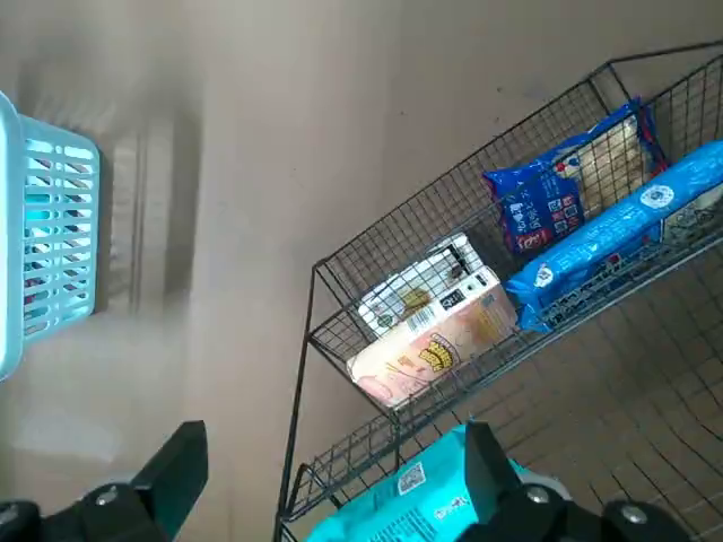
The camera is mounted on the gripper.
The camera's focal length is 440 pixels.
| fingertip-to-teal bag near (430, 487) lateral offset (centimeters) | right by 4.1 |
| the teal bag near (430, 487) above/below tool axis (wrist cam) (centimeters) | down by 5.4 |
| the teal bag near (430, 487) approach depth from the jaw tips (centimeters) | 4.8 |
